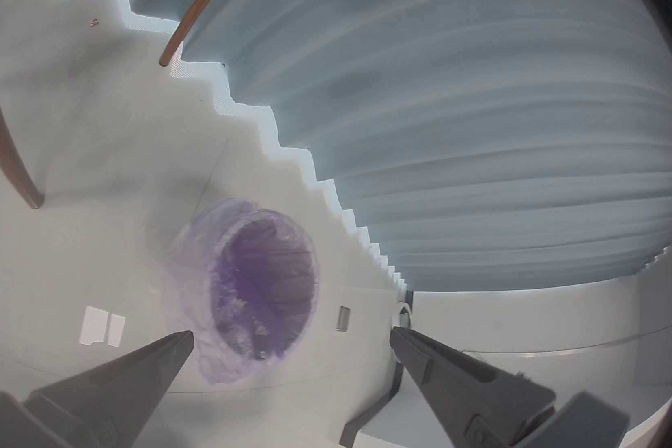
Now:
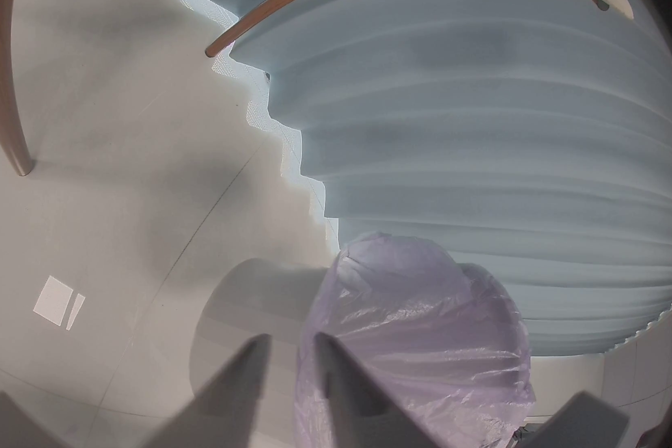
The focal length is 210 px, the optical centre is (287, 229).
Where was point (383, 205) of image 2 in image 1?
[368, 156]
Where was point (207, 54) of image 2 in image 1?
[162, 64]
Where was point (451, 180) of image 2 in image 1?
[425, 113]
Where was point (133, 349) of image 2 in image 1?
[161, 334]
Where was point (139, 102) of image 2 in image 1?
[114, 125]
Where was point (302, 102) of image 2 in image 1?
[260, 79]
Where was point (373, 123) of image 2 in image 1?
[330, 79]
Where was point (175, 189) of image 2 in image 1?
[165, 188]
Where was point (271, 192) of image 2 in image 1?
[257, 169]
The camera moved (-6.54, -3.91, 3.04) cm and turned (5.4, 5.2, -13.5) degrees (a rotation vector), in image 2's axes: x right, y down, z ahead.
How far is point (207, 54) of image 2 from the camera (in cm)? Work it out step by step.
In image 1: (162, 64)
Lens distortion: too large to triangulate
Depth ≈ 36.8 cm
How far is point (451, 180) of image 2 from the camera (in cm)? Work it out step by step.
In image 1: (425, 113)
Lens distortion: too large to triangulate
Depth ≈ 46.4 cm
